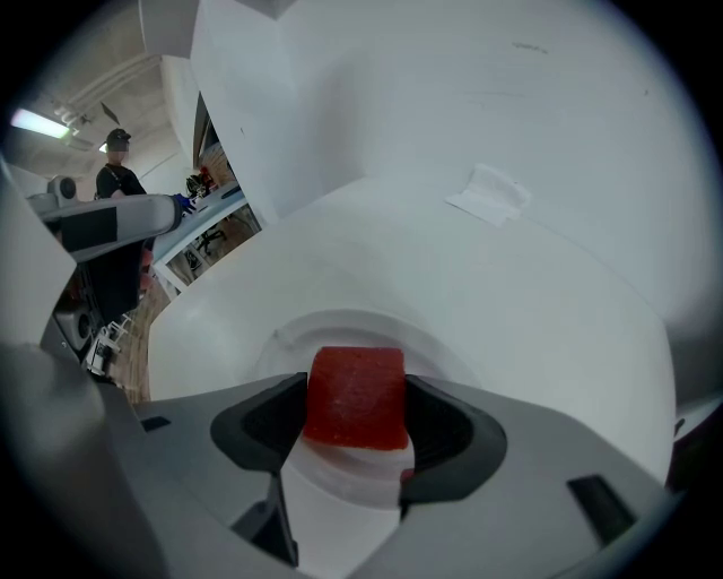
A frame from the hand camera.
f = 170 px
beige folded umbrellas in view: no
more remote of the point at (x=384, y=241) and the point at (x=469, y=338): point at (x=384, y=241)
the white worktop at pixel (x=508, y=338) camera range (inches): 5.0
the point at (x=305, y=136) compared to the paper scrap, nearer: paper scrap
